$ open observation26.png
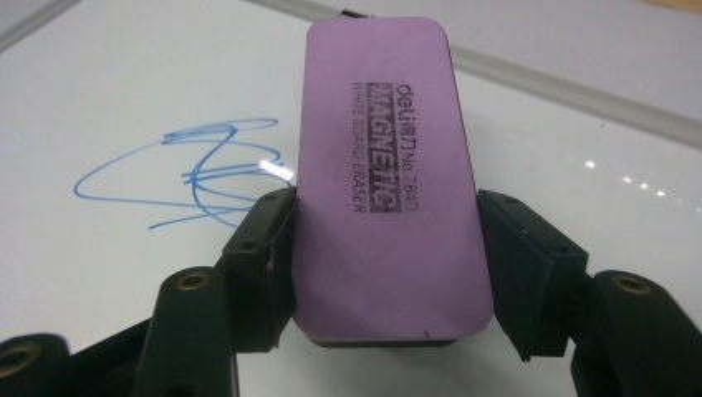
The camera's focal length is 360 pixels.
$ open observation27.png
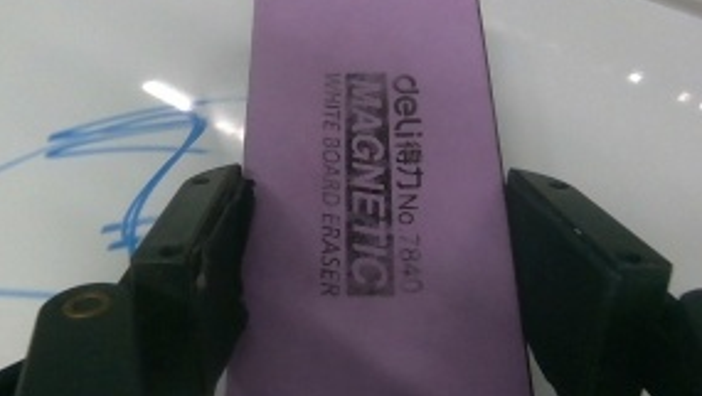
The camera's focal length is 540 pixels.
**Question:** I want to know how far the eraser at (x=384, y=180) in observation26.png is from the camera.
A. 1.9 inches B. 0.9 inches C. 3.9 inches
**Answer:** C.

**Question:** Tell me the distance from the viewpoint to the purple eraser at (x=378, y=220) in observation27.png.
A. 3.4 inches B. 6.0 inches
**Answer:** A.

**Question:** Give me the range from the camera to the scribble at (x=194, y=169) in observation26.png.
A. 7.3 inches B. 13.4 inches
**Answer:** A.

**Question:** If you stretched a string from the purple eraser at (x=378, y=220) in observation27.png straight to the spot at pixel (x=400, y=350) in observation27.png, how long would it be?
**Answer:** 0.8 inches

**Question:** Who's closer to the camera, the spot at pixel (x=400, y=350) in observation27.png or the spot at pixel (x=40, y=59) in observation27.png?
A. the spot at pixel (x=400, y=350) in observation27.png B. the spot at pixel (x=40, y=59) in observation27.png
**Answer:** A.

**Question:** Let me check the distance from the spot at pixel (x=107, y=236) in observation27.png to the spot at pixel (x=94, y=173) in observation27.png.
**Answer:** 0.7 inches

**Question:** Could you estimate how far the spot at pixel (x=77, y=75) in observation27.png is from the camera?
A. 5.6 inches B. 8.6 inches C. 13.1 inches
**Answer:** A.

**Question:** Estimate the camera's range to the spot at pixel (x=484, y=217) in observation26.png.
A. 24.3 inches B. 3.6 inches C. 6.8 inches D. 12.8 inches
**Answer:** B.

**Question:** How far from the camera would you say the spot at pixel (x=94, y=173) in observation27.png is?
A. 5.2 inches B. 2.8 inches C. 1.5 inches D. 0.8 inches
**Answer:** A.

